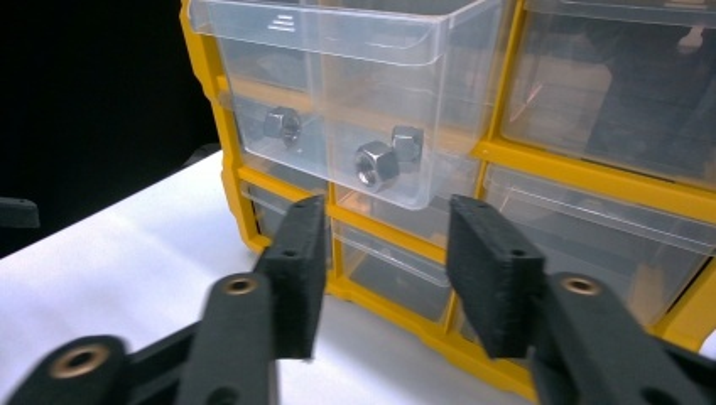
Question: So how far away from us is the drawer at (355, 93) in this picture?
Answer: 14.8 cm

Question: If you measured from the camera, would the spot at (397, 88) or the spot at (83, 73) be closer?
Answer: the spot at (397, 88)

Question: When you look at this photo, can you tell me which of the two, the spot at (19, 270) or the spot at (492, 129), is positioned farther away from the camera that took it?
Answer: the spot at (19, 270)

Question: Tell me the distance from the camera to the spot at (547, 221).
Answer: 22.0 cm

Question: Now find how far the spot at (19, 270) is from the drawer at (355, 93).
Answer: 50.0 cm

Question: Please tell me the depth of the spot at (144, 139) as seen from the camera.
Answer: 142.9 cm

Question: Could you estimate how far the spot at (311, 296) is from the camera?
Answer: 7.9 cm

